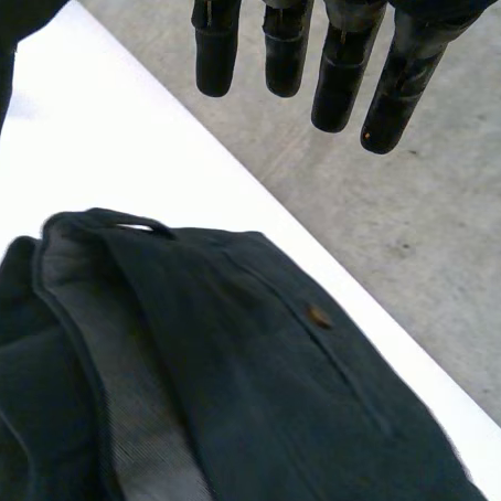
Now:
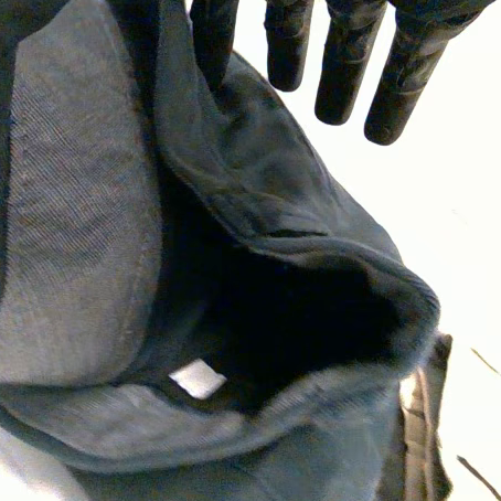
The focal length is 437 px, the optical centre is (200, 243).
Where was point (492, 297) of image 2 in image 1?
out of view
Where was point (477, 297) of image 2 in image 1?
out of view
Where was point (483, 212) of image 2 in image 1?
out of view
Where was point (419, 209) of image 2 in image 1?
out of view
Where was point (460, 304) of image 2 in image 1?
out of view
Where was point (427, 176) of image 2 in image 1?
out of view
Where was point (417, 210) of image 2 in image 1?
out of view
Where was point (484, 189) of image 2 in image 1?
out of view
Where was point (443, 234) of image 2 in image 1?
out of view
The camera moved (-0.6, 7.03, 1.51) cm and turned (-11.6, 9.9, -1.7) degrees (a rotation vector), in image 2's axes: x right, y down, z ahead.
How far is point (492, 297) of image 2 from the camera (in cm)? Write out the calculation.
Same point in image 1: out of view, so can't triangulate
Depth by eye ≈ 54.6 cm
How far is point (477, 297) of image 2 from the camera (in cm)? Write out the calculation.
Same point in image 1: out of view, so can't triangulate
Depth by eye ≈ 55.3 cm
